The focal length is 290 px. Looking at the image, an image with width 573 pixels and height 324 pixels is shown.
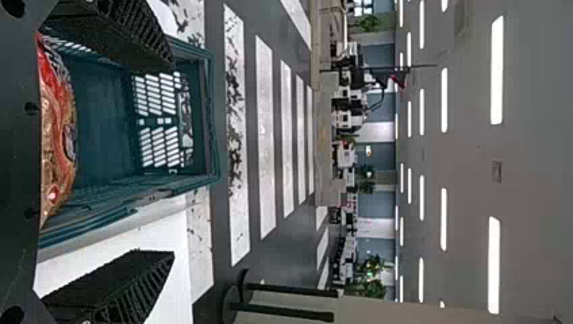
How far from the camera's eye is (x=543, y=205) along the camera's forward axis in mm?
2647

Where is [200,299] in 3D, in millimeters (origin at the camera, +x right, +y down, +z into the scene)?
(-614, 992, 2084)

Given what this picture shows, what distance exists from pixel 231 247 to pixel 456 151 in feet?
14.785

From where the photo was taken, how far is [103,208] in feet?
0.927

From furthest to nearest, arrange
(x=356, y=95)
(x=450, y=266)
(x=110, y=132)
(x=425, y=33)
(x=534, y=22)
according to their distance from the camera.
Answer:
(x=356, y=95) → (x=425, y=33) → (x=450, y=266) → (x=534, y=22) → (x=110, y=132)

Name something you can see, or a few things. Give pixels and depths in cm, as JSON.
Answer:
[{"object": "red-and-orange snack bag", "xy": [58, 135], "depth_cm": 24.4}]

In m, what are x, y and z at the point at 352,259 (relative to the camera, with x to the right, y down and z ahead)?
(2.256, 3.434, 10.096)

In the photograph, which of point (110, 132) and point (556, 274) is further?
point (556, 274)

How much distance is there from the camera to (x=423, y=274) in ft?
25.393

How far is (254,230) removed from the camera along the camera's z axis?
3.104m

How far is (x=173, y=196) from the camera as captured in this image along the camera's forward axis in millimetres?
373

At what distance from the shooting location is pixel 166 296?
0.593m

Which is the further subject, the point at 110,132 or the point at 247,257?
the point at 247,257

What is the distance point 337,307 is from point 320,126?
484.0 cm

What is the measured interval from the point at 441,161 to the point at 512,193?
3198 mm

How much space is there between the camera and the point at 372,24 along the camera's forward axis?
1331.7 cm

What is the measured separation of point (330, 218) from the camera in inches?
387.16

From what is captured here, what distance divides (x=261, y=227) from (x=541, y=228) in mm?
2708
